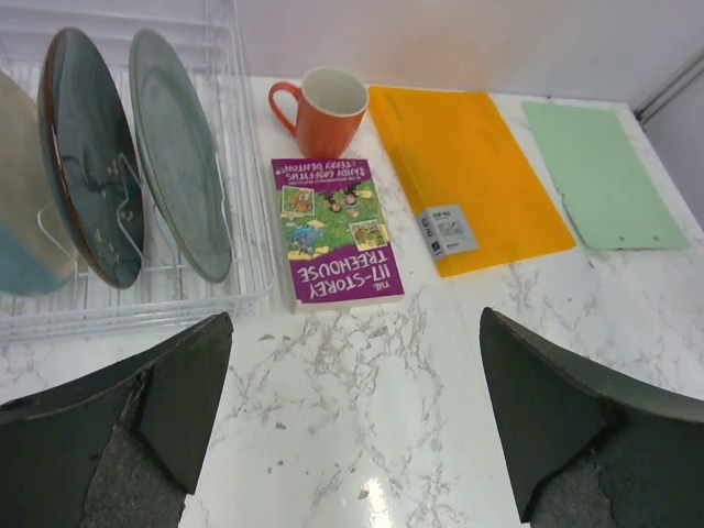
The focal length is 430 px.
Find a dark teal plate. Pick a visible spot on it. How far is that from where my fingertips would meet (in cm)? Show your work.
Where the fingertips would meet: at (353, 319), depth ≈ 14.9 cm
Dark teal plate: at (84, 131), depth ≈ 33.2 cm
Forward = object depth - fingertip depth = 33.2 - 14.9 = 18.3 cm
Right of the fingertips ≈ -21.2 cm
Down from the fingertips ≈ -12.3 cm
Straight-line distance = sqrt(forward^2 + right^2 + down^2) = sqrt(18.3^2 + (-21.2)^2 + (-12.3)^2) = 30.6 cm
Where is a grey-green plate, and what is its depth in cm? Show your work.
Pixel: (174, 138)
Opposite edges: (144, 29), (213, 282)
Size in pixels = sqrt((213 - 144)^2 + (282 - 29)^2) = 262 px
True size ≈ 20.6 cm
Distance = focal length * true size / size in pixels = 430 * 20.6 / 262 = 33.8 cm
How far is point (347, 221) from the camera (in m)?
0.525
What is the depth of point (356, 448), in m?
0.435
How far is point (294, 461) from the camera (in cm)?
41.5
